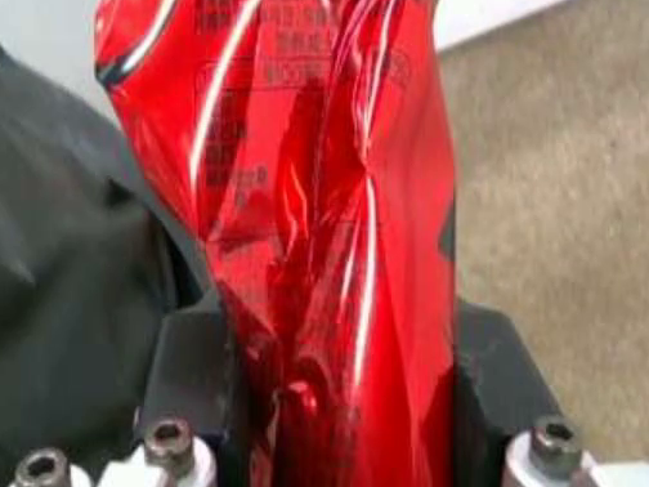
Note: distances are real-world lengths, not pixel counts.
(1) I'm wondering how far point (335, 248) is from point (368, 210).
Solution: 0.6 centimeters.
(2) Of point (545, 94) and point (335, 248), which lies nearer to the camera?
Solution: Point (335, 248).
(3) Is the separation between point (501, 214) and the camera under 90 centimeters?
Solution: Yes.
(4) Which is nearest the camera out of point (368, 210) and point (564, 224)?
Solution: Point (368, 210).
